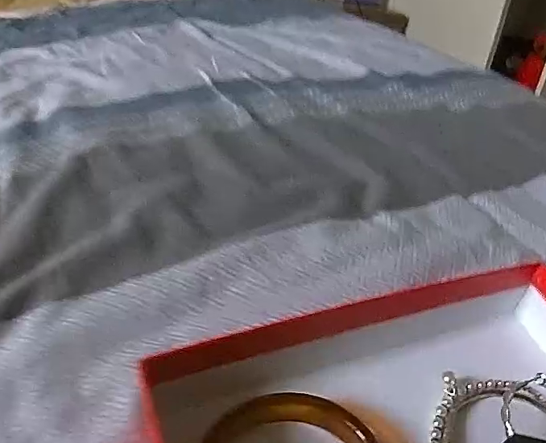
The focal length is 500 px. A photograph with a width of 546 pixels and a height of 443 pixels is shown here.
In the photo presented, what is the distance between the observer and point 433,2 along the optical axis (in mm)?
1564

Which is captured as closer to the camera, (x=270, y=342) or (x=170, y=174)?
(x=270, y=342)

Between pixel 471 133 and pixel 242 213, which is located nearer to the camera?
pixel 242 213

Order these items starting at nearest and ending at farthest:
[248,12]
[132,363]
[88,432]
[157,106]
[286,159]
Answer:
[88,432] < [132,363] < [286,159] < [157,106] < [248,12]

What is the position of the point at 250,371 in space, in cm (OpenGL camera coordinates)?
(-0.9, -5.9, -19.0)

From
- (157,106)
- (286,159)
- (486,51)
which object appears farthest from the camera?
(486,51)

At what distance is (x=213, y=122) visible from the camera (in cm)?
41.5

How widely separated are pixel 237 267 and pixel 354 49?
535 millimetres

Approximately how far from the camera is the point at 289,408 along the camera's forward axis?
0.615 ft

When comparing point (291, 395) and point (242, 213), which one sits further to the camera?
point (242, 213)

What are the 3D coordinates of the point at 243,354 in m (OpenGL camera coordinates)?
(-0.012, -0.050, -0.185)

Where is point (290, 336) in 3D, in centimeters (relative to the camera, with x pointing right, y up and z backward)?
(0.7, -4.5, -19.0)

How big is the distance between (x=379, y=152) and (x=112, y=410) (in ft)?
0.96

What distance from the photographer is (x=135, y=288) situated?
0.24m

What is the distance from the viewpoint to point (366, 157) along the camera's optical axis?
1.262ft

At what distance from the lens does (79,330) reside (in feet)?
0.72

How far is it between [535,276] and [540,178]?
0.20 metres

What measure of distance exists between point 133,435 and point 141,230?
0.437 feet

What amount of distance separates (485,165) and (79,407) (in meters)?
0.37

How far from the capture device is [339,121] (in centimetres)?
44.3

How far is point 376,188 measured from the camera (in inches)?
13.49

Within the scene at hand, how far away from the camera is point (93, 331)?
8.66 inches

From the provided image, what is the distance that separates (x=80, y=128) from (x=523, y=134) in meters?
0.44
